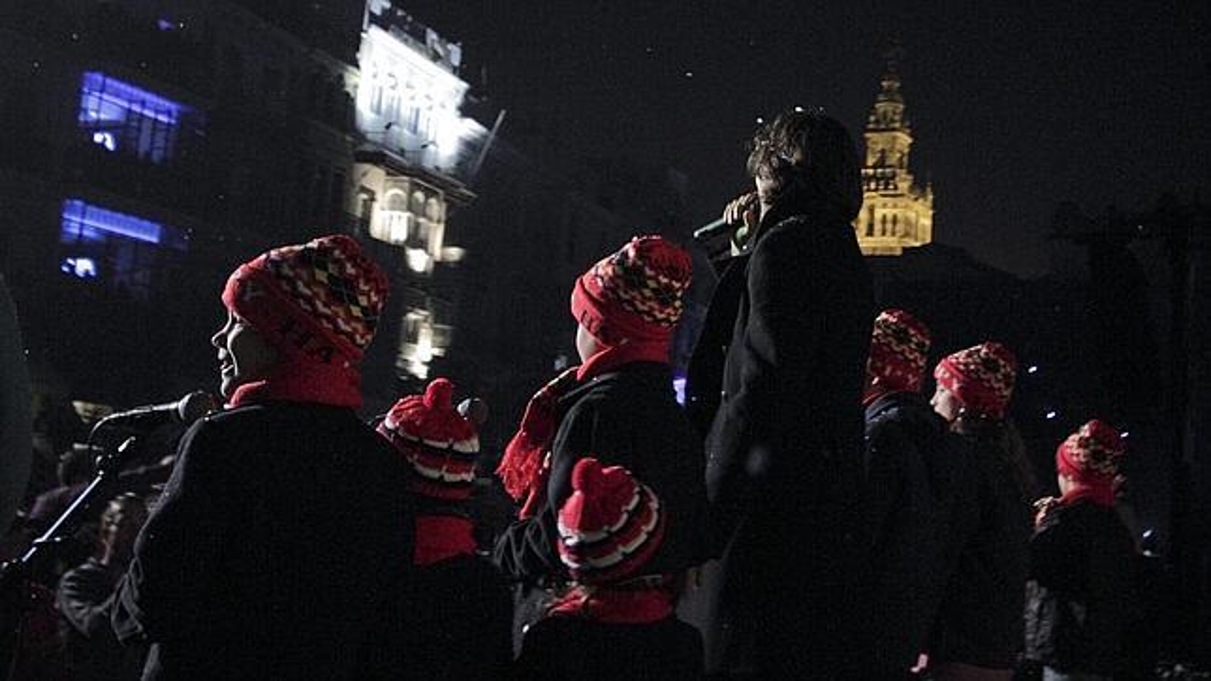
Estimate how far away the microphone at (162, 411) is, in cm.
393.7
